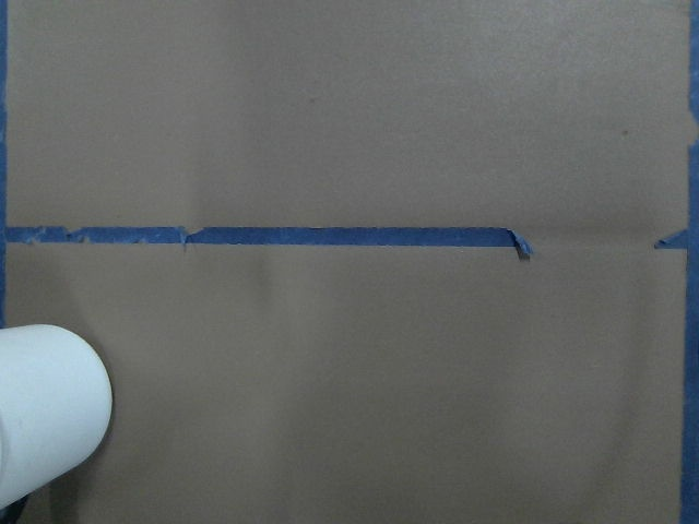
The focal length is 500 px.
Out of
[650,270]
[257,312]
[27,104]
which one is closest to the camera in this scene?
[650,270]

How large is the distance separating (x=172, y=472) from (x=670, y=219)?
30.3 cm

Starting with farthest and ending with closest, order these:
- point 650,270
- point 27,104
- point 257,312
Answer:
point 27,104 → point 257,312 → point 650,270

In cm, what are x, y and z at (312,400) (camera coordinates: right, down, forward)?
(-2.1, 7.8, 28.1)

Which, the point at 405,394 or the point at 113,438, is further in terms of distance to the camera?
the point at 113,438

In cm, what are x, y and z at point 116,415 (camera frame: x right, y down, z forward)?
(-14.0, 9.3, 30.2)

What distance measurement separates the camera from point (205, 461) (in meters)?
0.292

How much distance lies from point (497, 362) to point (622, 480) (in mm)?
83

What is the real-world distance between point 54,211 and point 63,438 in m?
0.136

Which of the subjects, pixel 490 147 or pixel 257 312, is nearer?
pixel 490 147

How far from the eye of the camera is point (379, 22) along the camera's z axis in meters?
0.273

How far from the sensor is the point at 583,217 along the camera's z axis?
255 mm

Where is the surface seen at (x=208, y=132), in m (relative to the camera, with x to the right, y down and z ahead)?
(-0.082, -0.074, 0.291)

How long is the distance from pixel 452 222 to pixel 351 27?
0.394ft

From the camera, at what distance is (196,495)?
29.3 cm

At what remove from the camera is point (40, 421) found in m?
0.245

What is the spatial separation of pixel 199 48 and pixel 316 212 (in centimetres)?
11.8

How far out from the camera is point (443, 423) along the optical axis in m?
0.268

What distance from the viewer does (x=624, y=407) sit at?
0.252 metres

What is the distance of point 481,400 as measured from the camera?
0.265m

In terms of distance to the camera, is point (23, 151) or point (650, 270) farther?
point (23, 151)

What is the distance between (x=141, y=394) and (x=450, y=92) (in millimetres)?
246

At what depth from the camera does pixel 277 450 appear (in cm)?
28.4
